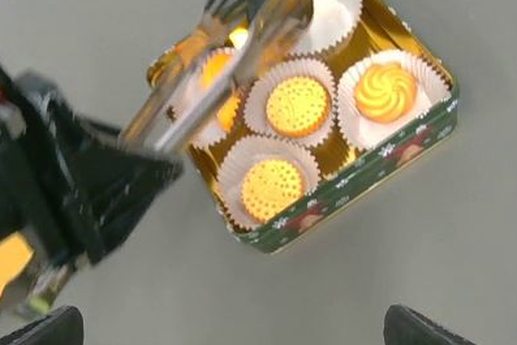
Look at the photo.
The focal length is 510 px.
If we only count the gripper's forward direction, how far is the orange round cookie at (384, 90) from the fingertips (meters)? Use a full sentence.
In the pointing direction, the distance still to close between the jaws and the orange round cookie at (384, 90) is 0.228 meters.
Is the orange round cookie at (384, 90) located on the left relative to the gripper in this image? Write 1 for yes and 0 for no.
0
